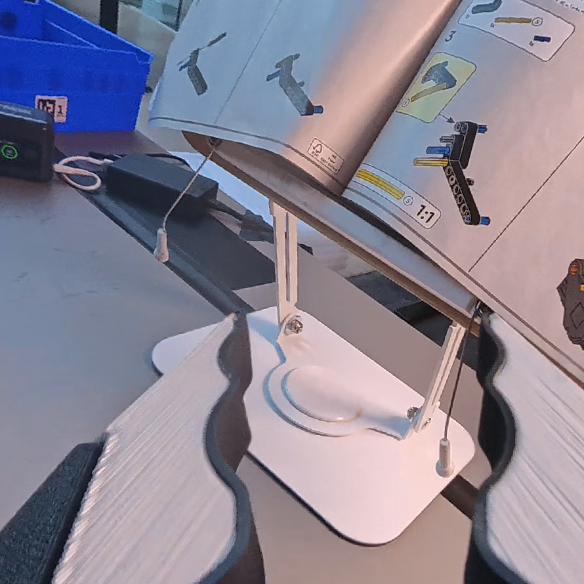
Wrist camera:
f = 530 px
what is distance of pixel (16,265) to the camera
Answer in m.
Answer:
Its depth is about 0.462 m.
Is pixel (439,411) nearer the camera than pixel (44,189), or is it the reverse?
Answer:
Pixel (439,411) is nearer the lens.
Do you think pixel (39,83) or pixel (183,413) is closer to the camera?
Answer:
Pixel (183,413) is closer to the camera.
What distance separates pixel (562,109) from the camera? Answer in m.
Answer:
Depth: 0.234 m.
